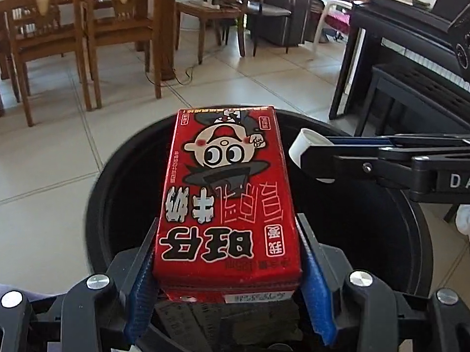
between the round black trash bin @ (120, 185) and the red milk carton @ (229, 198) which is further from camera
Of the round black trash bin @ (120, 185) and the red milk carton @ (229, 198), the one with the larger depth is the round black trash bin.
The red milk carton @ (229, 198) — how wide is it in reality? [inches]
The red milk carton @ (229, 198) measures 1.8 inches across.
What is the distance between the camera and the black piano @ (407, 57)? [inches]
In camera coordinates, the black piano @ (407, 57) has a depth of 57.1 inches.
